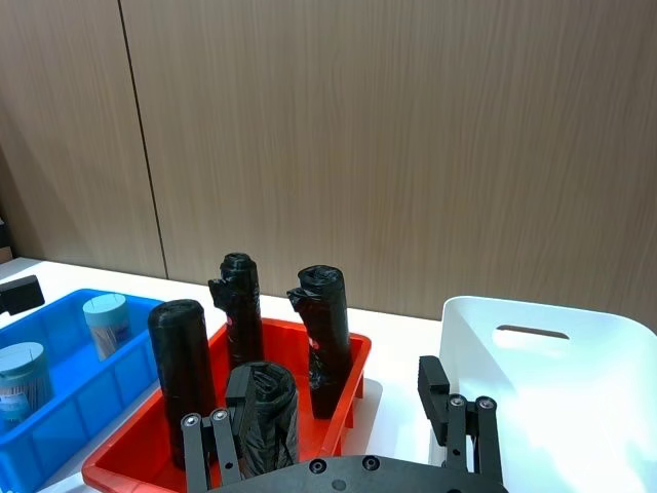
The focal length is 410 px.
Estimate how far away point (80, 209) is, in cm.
75.8
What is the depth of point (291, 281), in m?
0.676
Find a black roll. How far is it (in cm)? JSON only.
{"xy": [177, 323], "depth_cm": 32.2}
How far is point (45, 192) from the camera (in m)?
0.768
